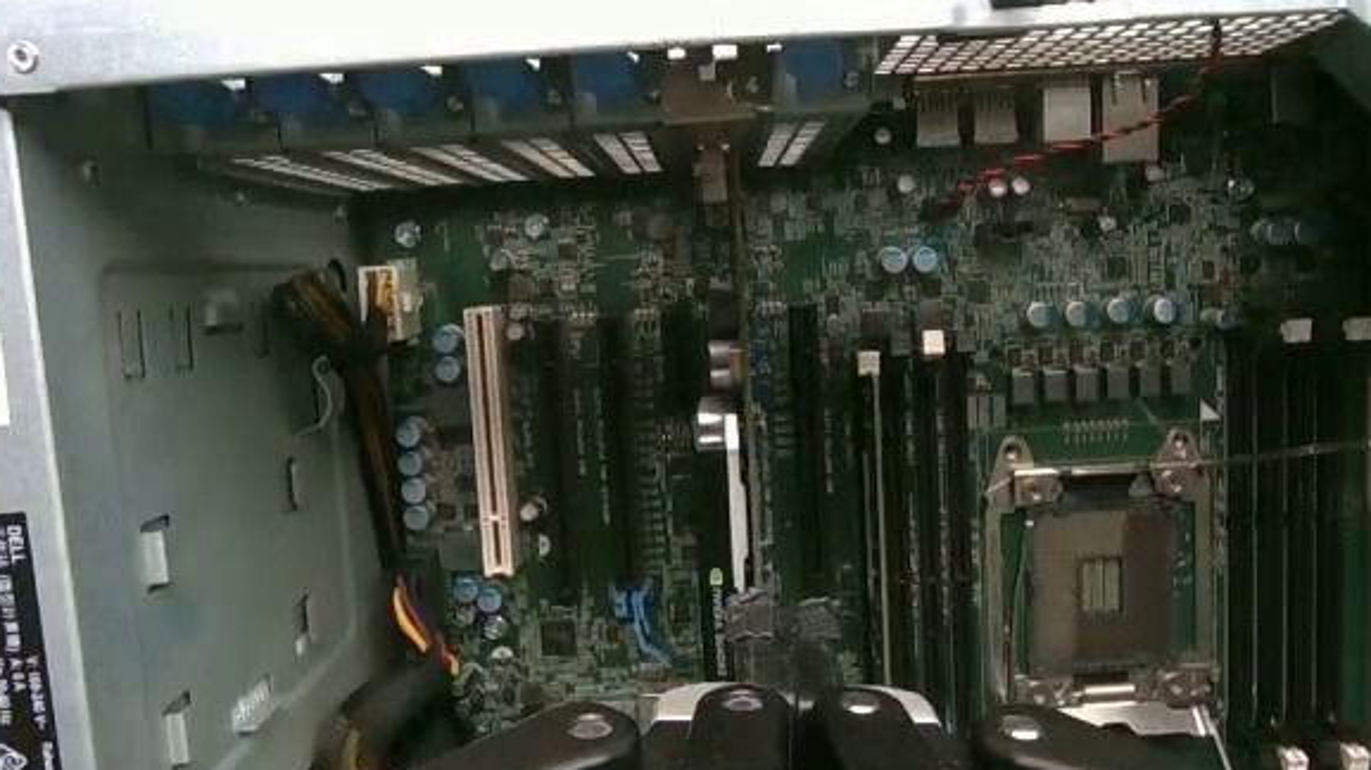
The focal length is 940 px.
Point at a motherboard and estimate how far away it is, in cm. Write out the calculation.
Pixel: (832, 421)
Endpoints: (402, 458), (1359, 428)
Apparent size = √((1359 − 402)² + (458 − 428)²) = 957 px
True size ≈ 31.6 cm
Distance = focal length × true size ÷ apparent size = 940 × 31.6 ÷ 957 = 31.0 cm
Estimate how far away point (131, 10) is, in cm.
14.9
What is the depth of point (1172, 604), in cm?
31.3
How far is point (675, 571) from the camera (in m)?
0.31
